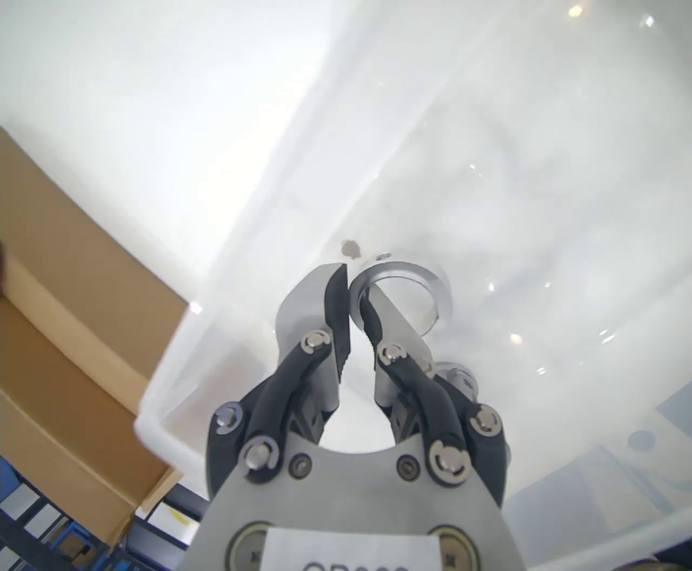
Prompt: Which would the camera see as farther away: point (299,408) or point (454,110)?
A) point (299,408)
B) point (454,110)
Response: B

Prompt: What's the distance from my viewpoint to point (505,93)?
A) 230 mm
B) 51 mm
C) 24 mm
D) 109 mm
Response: D

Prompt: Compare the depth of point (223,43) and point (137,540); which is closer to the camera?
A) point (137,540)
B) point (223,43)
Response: B

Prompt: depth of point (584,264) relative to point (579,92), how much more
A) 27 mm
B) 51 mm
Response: A

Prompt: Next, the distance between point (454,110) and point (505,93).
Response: 22 mm

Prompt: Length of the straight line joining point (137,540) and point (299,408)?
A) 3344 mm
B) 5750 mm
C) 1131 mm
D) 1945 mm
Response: D

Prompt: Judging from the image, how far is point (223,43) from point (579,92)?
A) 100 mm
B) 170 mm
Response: B

